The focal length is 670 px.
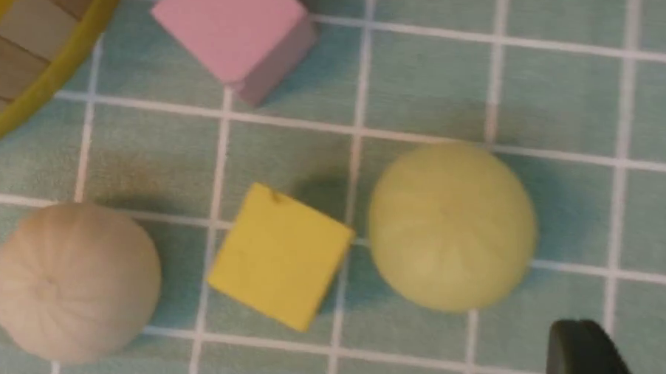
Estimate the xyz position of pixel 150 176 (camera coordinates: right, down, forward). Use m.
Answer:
(-0.067, -0.004, 0.253)

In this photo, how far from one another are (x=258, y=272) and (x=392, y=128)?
76mm

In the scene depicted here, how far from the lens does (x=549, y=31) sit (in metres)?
0.248

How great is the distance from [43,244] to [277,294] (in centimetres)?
7.4

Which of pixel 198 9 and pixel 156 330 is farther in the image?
pixel 156 330

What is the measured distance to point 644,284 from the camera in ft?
0.777

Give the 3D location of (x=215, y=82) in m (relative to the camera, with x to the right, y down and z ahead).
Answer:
(-0.043, -0.039, 0.254)

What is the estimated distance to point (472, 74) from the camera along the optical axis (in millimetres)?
248

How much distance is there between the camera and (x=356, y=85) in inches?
9.87

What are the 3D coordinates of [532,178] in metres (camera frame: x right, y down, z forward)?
(0.074, -0.003, 0.243)

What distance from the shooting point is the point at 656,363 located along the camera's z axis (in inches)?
9.23

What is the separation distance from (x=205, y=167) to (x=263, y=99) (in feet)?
0.108

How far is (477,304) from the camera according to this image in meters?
0.213

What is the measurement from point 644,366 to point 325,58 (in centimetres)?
16.3

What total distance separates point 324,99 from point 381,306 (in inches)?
3.12

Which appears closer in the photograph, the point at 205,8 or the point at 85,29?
the point at 205,8

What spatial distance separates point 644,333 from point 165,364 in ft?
0.574

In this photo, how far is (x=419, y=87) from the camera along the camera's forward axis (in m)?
0.249

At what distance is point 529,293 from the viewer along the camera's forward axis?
0.240 metres

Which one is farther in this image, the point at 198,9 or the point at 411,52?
the point at 411,52

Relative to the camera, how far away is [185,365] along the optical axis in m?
0.247
